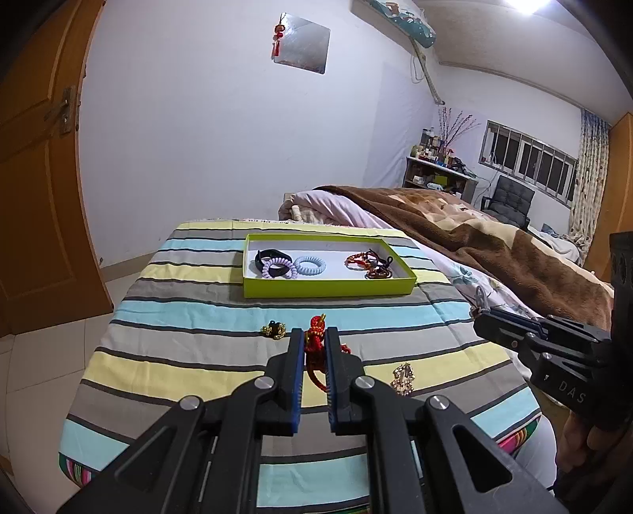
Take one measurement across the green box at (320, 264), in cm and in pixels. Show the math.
Physical size ≈ 29.5 cm
Endpoints: (243, 264), (406, 264)
Apparent size = 406 - 243 = 163 px
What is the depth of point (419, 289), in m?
0.41
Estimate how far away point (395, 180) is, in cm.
232.0
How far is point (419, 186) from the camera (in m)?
2.29
